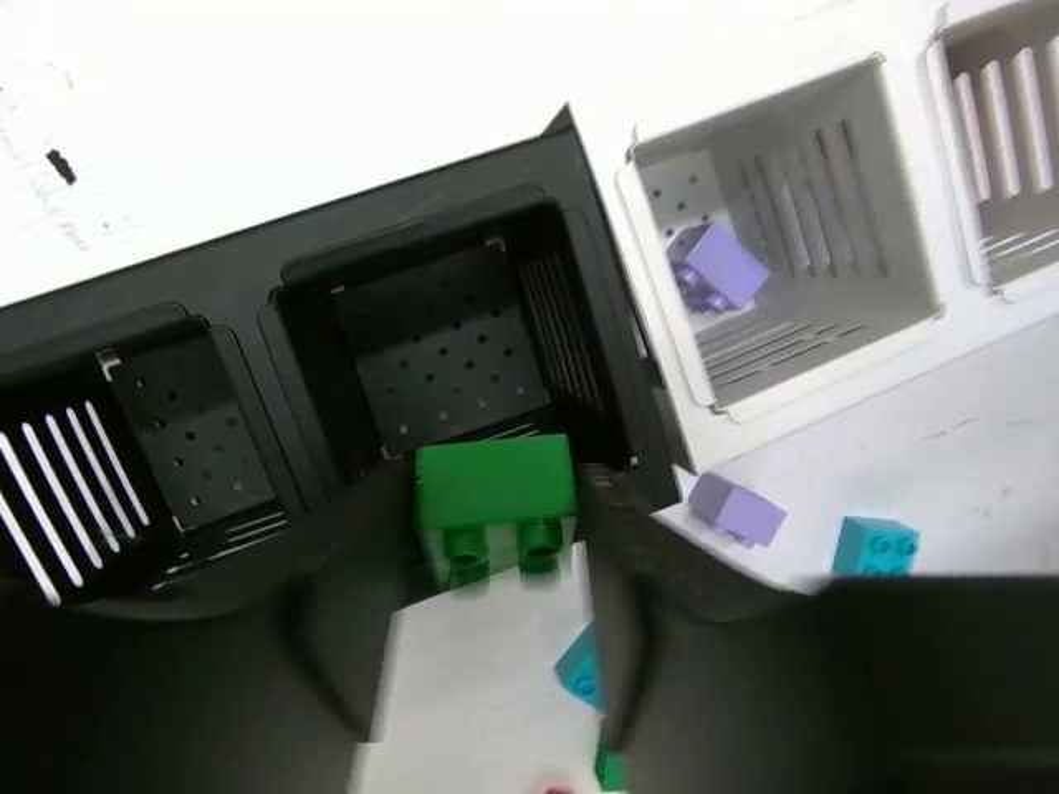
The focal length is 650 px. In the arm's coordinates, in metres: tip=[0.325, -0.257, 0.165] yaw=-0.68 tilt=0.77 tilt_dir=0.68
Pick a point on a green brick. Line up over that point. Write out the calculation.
Green brick: at (498, 500)
Going straight down, the gripper lands at: (493, 476)
Error right in the image ≈ -0.002 m
Error up in the image ≈ -0.001 m
Image right, in the arm's axes = (cos(yaw), sin(yaw)) = (cos(-0.68), sin(-0.68)) = (0.778, -0.629)
Image up, in the arm's axes = (-sin(yaw), cos(yaw)) = (0.629, 0.778)
Move = error right × image right + error up × image up = -0.002 × (0.778, -0.629) + (-0.001) × (0.629, 0.778) = (-0.002, 0.000) m
New position = tip + move = (0.325, -0.257) + (-0.002, 0.000) = (0.323, -0.257) m
Distance to move = √((-0.002)² + 0.000²) = 0.002 m
Lined up before the move (within 0.02 m)? 0.002 < 0.02, so yes
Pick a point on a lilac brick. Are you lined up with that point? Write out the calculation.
Lilac brick: at (740, 513)
Going straight down, the gripper lands at: (493, 476)
Error right in the image ≈ 0.135 m
Error up in the image ≈ -0.056 m
Image right, in the arm's axes = (cos(yaw), sin(yaw)) = (cos(-0.68), sin(-0.68)) = (0.778, -0.629)
Image up, in the arm's axes = (-sin(yaw), cos(yaw)) = (0.629, 0.778)
Move = error right × image right + error up × image up = 0.135 × (0.778, -0.629) + (-0.056) × (0.629, 0.778) = (0.070, -0.128) m
New position = tip + move = (0.325, -0.257) + (0.070, -0.128) = (0.395, -0.385) m
Distance to move = √(0.070² + (-0.128)²) = 0.146 m
Lined up (within 0.02 m)? 0.146 ≥ 0.02, so no
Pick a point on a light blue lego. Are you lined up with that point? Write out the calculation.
Light blue lego: at (877, 546)
Going straight down, the gripper lands at: (493, 476)
Error right in the image ≈ 0.219 m
Error up in the image ≈ -0.081 m
Image right, in the arm's axes = (cos(yaw), sin(yaw)) = (cos(-0.68), sin(-0.68)) = (0.778, -0.629)
Image up, in the arm's axes = (-sin(yaw), cos(yaw)) = (0.629, 0.778)
Move = error right × image right + error up × image up = 0.219 × (0.778, -0.629) + (-0.081) × (0.629, 0.778) = (0.119, -0.201) m
New position = tip + move = (0.325, -0.257) + (0.119, -0.201) = (0.444, -0.458) m
Distance to move = √(0.119² + (-0.201)²) = 0.234 m
Lined up (within 0.02 m)? 0.234 ≥ 0.02, so no
